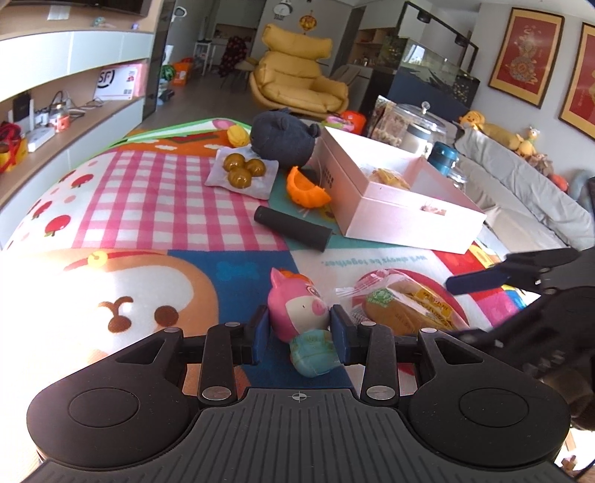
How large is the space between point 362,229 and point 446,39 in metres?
3.632

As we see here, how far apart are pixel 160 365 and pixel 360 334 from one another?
2.92 inches

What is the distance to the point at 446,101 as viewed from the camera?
2.106 metres

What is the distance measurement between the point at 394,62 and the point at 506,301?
8.087 feet

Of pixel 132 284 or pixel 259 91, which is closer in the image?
pixel 132 284

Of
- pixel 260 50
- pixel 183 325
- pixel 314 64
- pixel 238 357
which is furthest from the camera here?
pixel 260 50

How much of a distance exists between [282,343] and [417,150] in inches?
26.70

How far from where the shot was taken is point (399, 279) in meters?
0.200

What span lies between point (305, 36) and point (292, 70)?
420 mm

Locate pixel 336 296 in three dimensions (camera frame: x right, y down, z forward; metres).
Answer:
(0.031, 0.042, 0.224)

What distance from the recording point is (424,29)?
8.708ft

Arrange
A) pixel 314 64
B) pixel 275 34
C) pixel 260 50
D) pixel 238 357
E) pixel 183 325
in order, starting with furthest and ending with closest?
1. pixel 260 50
2. pixel 314 64
3. pixel 275 34
4. pixel 183 325
5. pixel 238 357

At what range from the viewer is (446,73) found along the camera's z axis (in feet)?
6.713

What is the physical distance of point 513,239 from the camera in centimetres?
110.8

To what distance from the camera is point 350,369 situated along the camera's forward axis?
17.1cm

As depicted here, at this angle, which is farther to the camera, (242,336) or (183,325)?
(183,325)

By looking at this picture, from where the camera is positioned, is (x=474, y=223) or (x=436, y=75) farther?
(x=436, y=75)

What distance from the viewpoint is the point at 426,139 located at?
2.151 ft

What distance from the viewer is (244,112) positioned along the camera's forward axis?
8.614 ft

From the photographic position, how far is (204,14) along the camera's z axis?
12.111 ft

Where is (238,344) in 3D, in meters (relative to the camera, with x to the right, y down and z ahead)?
(-0.021, 0.035, 0.093)

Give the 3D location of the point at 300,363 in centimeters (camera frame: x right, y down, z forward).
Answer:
(0.1, 5.8, 12.9)

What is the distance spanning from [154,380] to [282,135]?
0.314m
